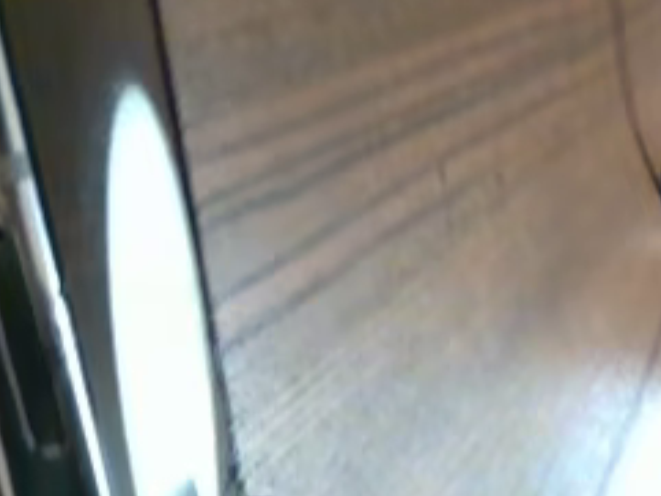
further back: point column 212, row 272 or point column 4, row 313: point column 212, row 272
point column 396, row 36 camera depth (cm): 18.0
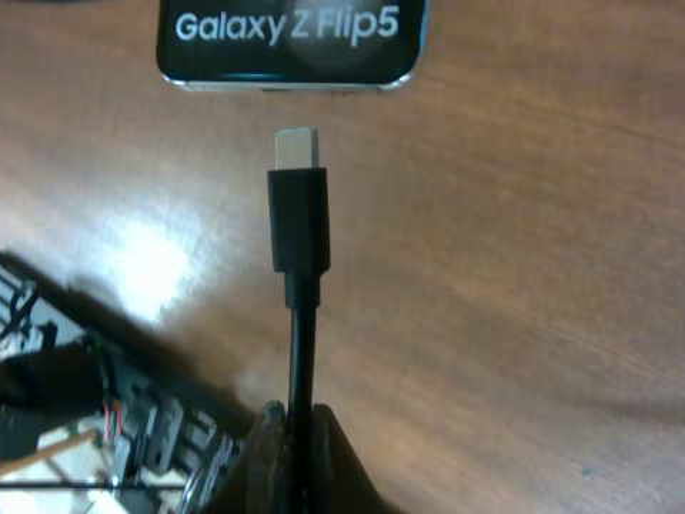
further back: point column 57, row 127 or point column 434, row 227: point column 57, row 127
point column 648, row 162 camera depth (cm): 23.2
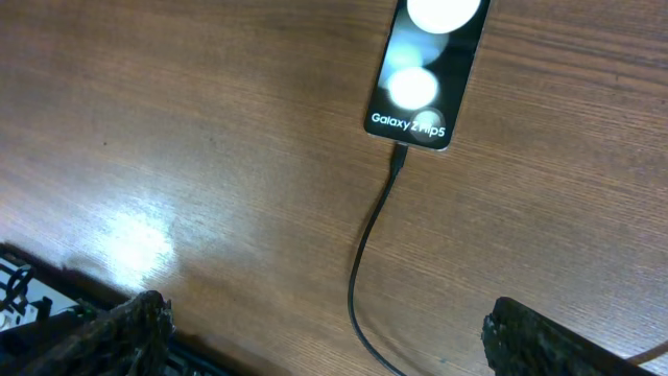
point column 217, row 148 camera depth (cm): 33.3
